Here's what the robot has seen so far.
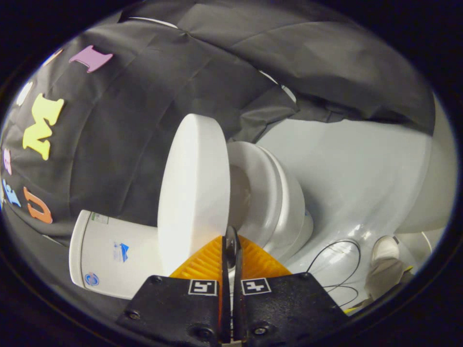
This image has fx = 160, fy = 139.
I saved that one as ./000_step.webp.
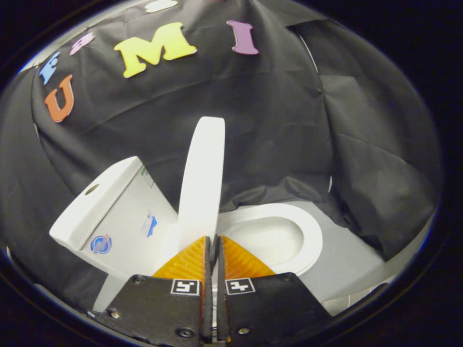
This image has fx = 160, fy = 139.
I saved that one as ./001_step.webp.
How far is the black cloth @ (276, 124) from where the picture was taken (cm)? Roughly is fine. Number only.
88
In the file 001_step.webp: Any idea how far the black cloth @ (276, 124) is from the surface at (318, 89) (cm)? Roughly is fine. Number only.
38
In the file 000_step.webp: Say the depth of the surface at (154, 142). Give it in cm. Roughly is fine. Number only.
80
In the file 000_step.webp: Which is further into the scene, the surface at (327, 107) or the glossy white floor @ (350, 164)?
surface at (327, 107)
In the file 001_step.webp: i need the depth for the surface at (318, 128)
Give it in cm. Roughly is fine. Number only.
85
